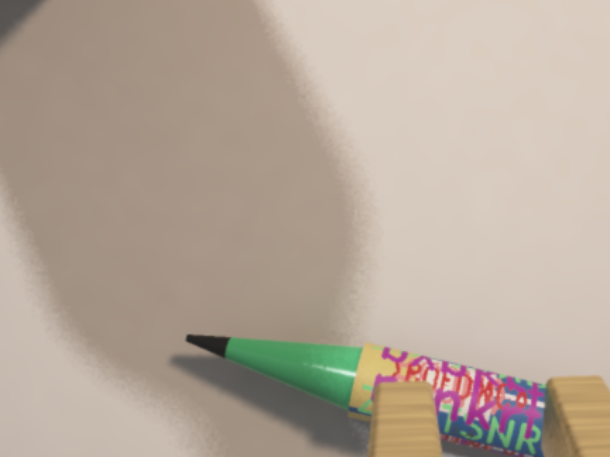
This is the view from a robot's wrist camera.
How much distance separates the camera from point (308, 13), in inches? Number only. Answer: 7.1
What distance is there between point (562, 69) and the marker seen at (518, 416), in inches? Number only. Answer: 2.7
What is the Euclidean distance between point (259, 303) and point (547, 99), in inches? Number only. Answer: 2.9
